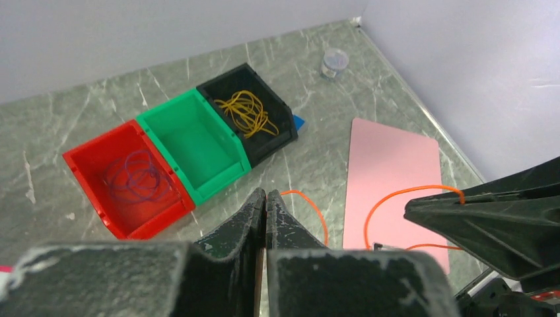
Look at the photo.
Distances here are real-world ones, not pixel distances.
Q: How far apart, point to point, are the point at column 341, row 138 and the point at column 167, row 236?
A: about 40.6 cm
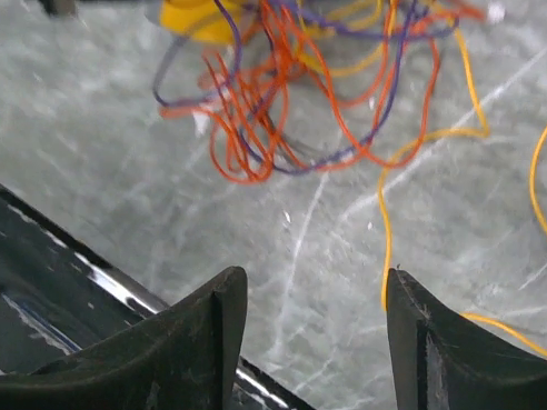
Q: How far apart, point to point, are the point at column 410, row 390 and the point at column 354, row 7?
A: about 19.5 cm
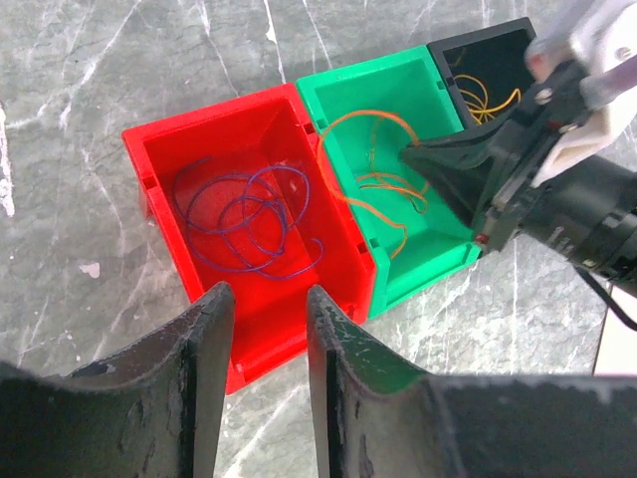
Q: How far apart, point to point, are the point at column 438, row 118 and the point at column 78, row 161?
A: about 27.9 cm
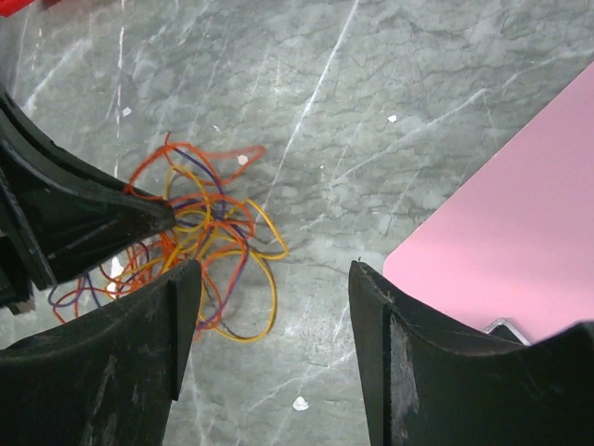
Q: How far apart, point to point, are the point at column 297, row 219 and the point at column 263, row 21?
A: about 12.5 cm
